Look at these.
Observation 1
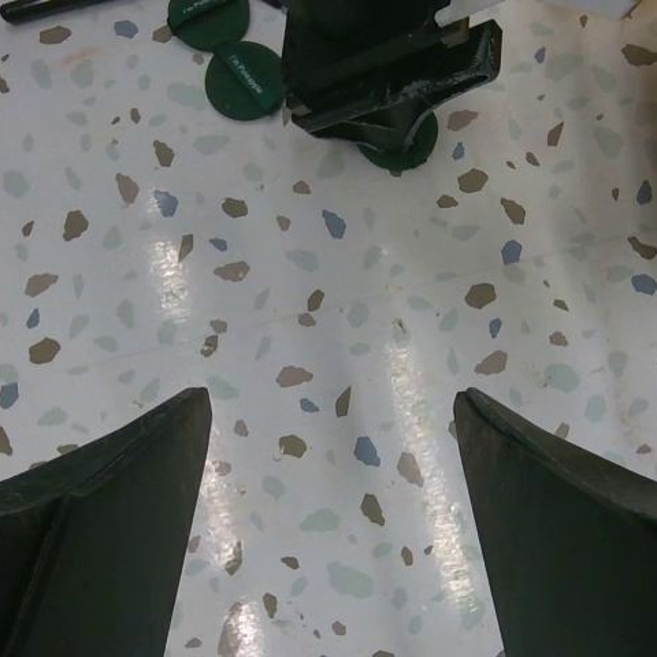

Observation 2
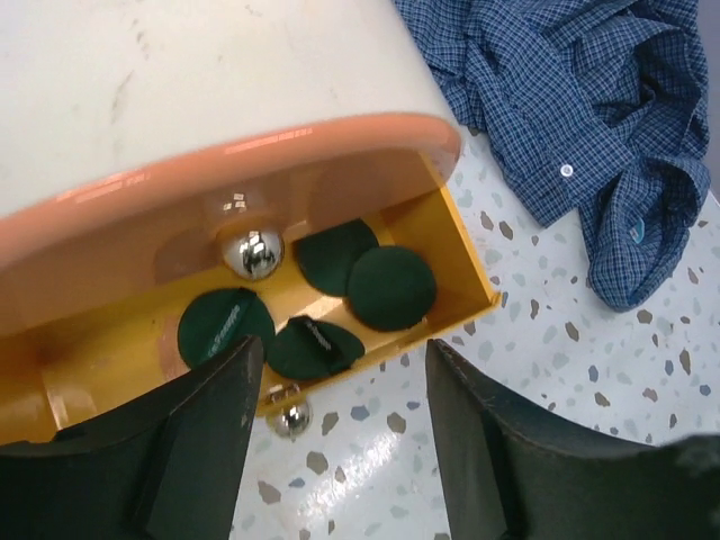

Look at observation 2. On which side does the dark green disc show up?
left

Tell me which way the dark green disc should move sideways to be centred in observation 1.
right

